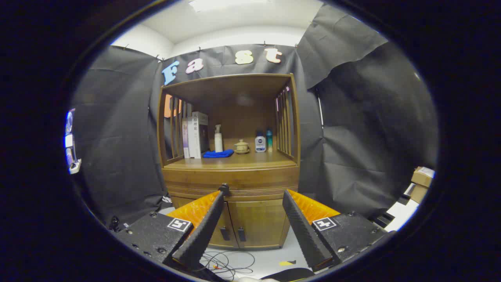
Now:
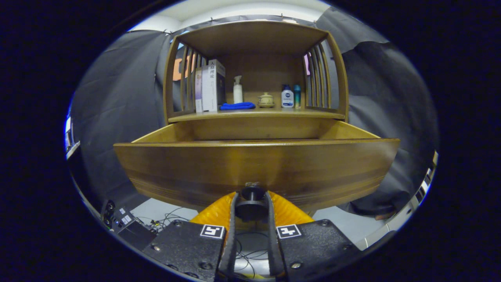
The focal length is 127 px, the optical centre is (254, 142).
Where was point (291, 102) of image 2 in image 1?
[263, 147]
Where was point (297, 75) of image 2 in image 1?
[270, 118]
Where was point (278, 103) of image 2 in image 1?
[252, 148]
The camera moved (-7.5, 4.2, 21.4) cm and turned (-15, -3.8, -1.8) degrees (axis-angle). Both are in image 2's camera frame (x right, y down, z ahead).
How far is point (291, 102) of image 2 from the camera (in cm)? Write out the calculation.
Match in image 1: (263, 147)
Lens distortion: too large to triangulate
Depth ≈ 57.3 cm
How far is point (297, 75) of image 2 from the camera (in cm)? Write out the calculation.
Match in image 1: (270, 118)
Lens distortion: too large to triangulate
Depth ≈ 54.8 cm
